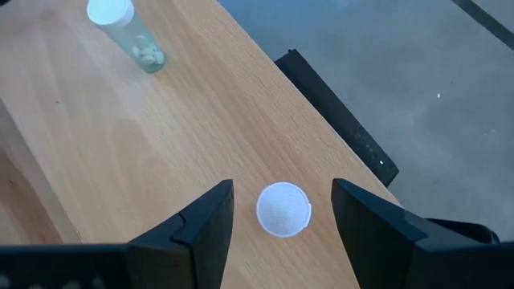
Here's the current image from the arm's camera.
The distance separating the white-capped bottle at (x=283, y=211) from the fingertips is 22 millimetres.
